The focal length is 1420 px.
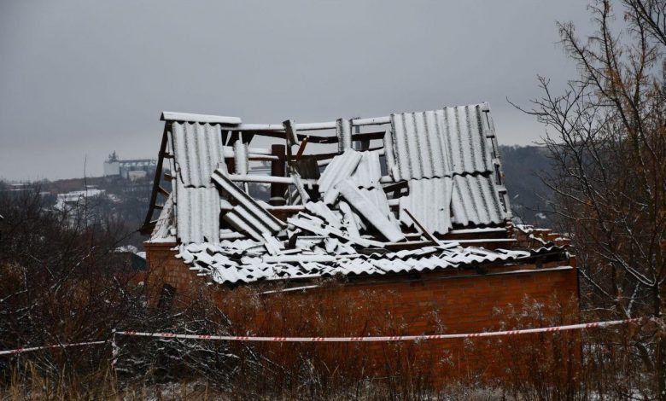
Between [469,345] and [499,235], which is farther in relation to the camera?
[499,235]

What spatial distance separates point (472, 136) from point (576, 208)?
7188 millimetres

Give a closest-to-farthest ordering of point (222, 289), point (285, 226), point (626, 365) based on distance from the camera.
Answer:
point (626, 365), point (222, 289), point (285, 226)

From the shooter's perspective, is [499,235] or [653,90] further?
[499,235]

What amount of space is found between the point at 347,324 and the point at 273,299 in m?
1.28

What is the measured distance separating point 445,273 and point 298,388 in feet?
19.6

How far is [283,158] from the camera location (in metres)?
29.3

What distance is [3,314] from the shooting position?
55.5 feet

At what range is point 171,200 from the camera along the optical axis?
29.0 metres

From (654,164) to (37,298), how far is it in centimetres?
764

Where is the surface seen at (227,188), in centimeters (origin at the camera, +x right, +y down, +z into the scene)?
(-199, -22, 2686)

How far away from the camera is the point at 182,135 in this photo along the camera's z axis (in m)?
28.0

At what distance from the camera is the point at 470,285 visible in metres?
20.5

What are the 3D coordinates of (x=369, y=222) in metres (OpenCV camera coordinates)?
(0.65, 0.39, 25.64)

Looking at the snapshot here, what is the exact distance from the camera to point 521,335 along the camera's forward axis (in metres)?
14.1

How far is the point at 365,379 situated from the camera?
1493 cm

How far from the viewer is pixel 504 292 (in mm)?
20641

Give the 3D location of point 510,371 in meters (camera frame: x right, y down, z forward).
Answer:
(1.71, 1.65, 13.77)

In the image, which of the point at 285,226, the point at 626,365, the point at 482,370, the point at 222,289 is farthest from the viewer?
the point at 285,226

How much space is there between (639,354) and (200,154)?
15.2 metres

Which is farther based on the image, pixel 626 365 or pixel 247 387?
pixel 247 387

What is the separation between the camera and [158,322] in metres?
18.3

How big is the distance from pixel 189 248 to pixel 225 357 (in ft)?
23.3
